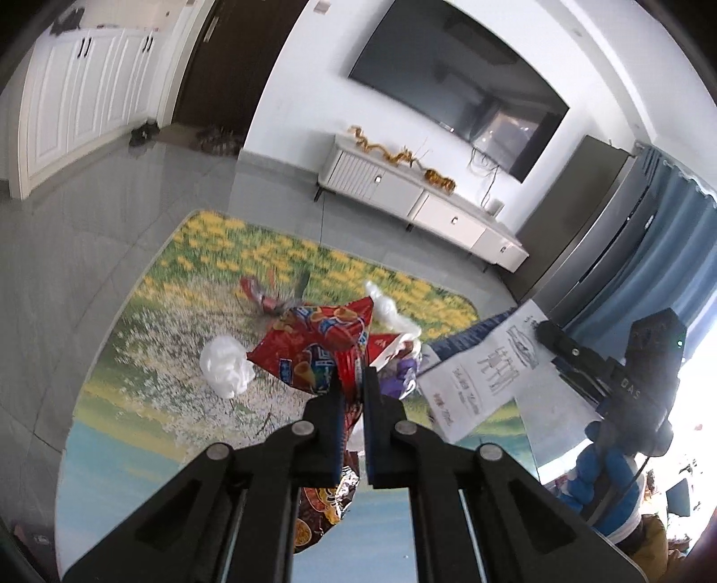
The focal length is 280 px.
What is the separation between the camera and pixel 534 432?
1.078 metres

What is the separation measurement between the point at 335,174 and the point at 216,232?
1339mm

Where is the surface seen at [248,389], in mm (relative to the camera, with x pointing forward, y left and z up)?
(244, 103, -84)

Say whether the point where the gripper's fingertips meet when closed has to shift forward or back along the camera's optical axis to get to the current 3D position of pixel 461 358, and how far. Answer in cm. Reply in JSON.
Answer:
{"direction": "forward", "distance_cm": 4.8}

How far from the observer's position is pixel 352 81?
1.338m

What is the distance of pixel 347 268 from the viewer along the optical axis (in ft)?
1.502

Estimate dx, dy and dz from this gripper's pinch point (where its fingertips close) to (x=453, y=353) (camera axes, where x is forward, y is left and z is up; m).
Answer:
(0.049, -0.068, 0.000)

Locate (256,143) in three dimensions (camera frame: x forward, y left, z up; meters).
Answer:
(1.606, 0.687, 1.112)

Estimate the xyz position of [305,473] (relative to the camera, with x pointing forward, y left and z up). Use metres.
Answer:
(0.063, 0.013, -0.046)

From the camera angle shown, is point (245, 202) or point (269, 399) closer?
point (269, 399)

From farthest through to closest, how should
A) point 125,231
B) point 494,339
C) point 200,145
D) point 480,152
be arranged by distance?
point 480,152 > point 200,145 > point 125,231 > point 494,339

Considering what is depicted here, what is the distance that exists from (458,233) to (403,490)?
1.933 metres

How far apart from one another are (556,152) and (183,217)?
108.13 inches

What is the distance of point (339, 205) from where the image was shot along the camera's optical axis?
1757 mm

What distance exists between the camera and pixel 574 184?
1628mm

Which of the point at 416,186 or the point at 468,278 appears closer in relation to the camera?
the point at 416,186

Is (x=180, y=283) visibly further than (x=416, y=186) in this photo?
No

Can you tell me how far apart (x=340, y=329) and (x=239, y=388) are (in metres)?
0.156

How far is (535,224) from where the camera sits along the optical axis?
2.026 meters

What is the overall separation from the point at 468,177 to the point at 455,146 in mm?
282

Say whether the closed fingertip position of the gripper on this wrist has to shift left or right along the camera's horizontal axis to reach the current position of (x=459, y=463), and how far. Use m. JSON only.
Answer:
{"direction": "right", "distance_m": 0.030}

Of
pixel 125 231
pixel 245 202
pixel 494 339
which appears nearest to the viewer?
pixel 494 339

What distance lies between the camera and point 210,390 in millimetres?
223

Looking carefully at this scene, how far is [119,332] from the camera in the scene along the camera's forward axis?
0.205 m

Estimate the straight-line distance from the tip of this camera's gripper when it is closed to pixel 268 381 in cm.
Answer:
16.2

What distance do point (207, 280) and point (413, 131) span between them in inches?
71.74

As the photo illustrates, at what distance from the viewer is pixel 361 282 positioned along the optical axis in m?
0.450
